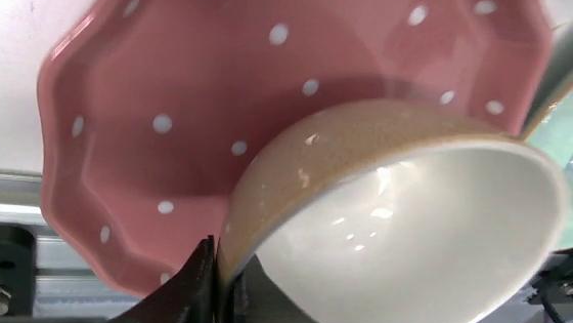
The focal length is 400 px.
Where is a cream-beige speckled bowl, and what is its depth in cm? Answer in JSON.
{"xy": [392, 214], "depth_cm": 17.9}
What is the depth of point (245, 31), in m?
0.129
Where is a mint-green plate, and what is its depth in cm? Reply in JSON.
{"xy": [551, 137], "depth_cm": 20.8}
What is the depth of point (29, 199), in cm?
16.4
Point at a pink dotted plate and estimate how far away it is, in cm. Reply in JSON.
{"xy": [203, 50], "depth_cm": 12.9}
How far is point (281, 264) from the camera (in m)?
0.176
